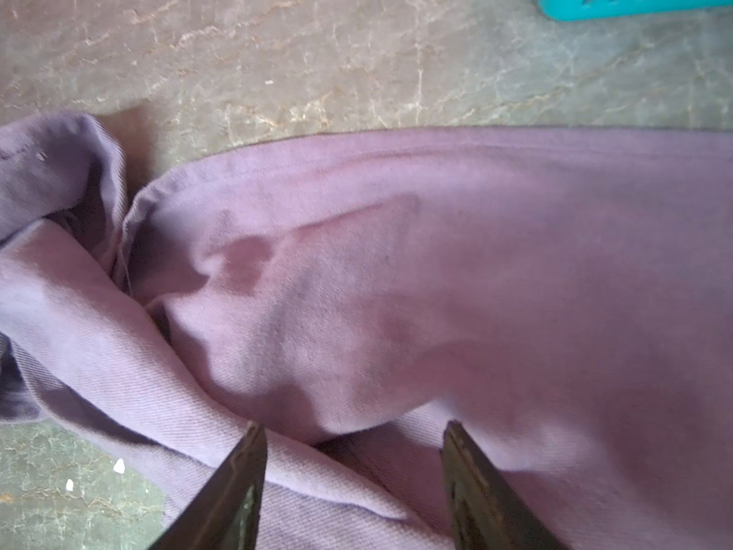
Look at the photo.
Please tell me the depth of the spot at pixel (281, 169) as seen from the camera.
[a] 43 mm
[b] 93 mm
[c] 200 mm
Answer:
c
Looking at this photo, what's the depth of the spot at pixel (195, 206)?
[a] 309 mm
[b] 145 mm
[c] 212 mm
[d] 99 mm
Answer:
c
Give me the depth of the spot at pixel (651, 407).
[a] 74 mm
[b] 139 mm
[c] 39 mm
[d] 21 mm
Answer:
b
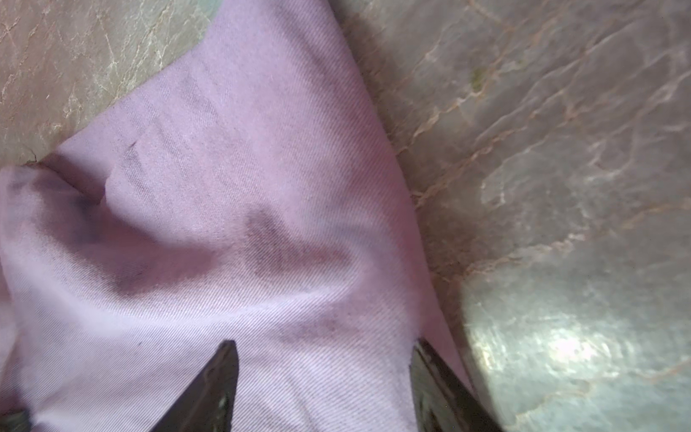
Please tell me the depth of the spot at pixel (140, 90) as seen from the camera.
[a] 172 mm
[b] 242 mm
Answer:
a
Looking at this photo, what's the depth of the spot at pixel (287, 108)?
[a] 125 mm
[b] 175 mm
[c] 63 mm
[d] 89 mm
Answer:
a
Give me the depth of the spot at pixel (469, 229).
[a] 123 mm
[b] 184 mm
Answer:
a
